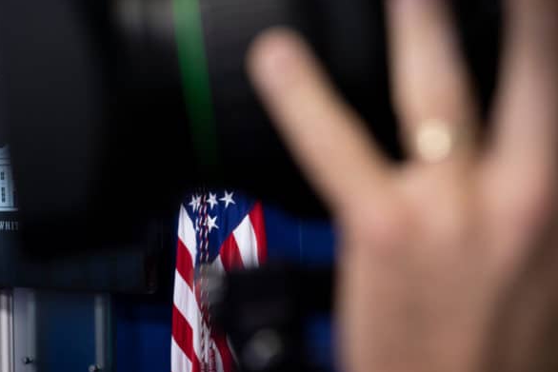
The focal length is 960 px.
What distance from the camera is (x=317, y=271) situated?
0.47 meters

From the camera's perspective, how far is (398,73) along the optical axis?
382 mm

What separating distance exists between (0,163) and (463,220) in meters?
3.07

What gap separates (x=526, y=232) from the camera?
359mm

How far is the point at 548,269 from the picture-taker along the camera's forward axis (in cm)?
37

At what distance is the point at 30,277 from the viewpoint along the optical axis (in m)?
3.16

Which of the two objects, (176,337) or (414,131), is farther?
(176,337)

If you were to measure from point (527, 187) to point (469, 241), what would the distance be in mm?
28

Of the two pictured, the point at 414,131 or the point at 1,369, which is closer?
the point at 414,131

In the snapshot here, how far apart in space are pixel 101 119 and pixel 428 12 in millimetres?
150

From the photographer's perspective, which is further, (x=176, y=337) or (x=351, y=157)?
(x=176, y=337)

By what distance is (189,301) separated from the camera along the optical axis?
2834 millimetres

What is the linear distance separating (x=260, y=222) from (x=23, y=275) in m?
0.95

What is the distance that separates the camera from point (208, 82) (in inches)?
17.9

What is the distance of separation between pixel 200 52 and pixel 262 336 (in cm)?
14

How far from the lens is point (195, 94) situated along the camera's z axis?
46 centimetres

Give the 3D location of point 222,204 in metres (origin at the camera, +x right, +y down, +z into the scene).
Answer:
(-0.17, 0.05, 2.84)

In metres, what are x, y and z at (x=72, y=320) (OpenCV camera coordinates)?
(-0.70, 0.46, 3.24)

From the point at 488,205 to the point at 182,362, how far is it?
102 inches

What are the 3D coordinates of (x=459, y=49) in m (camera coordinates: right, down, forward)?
(0.07, -0.05, 0.39)

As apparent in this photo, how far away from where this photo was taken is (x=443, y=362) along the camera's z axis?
36cm
